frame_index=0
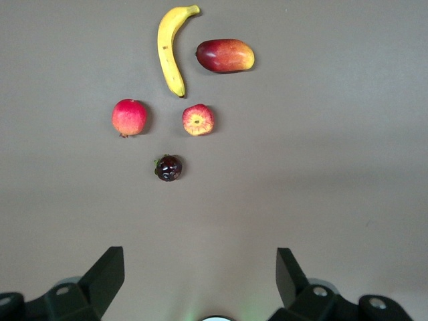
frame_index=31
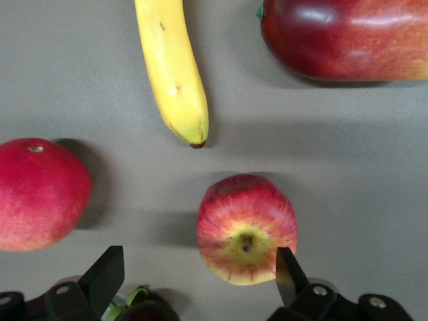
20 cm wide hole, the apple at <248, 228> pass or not Yes.
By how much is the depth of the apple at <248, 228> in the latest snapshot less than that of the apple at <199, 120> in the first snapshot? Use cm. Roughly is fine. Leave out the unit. 39
